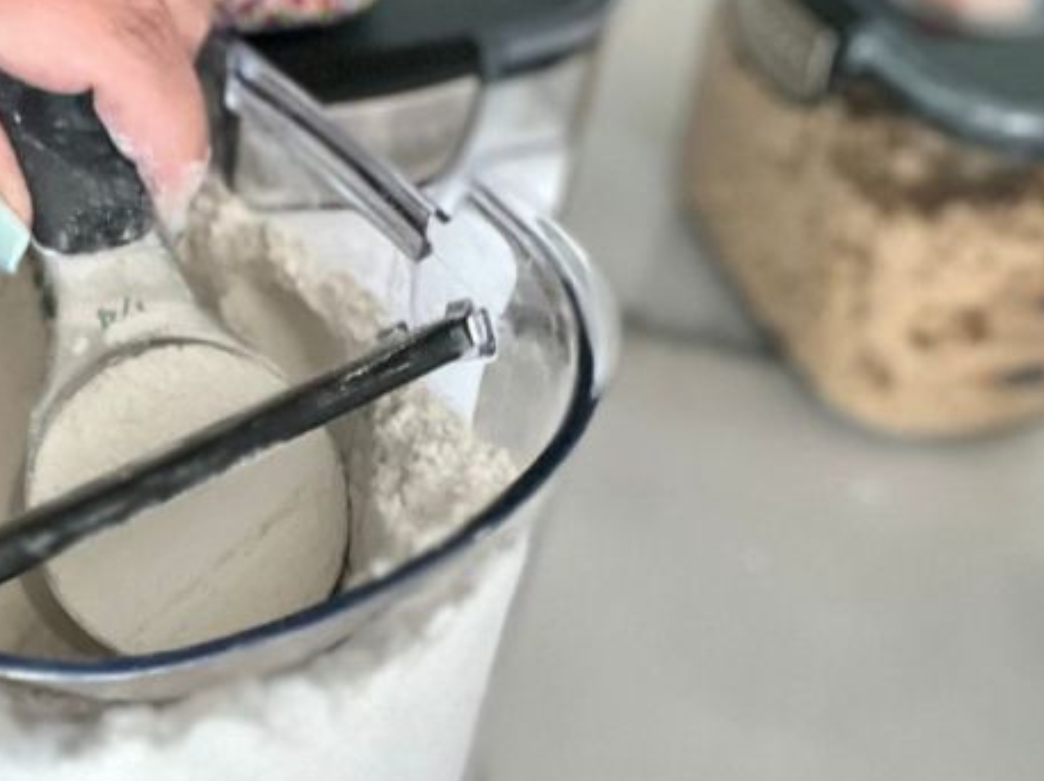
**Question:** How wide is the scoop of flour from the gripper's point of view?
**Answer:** 5.5 cm

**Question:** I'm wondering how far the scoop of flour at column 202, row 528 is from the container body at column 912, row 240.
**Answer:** 29.3 cm

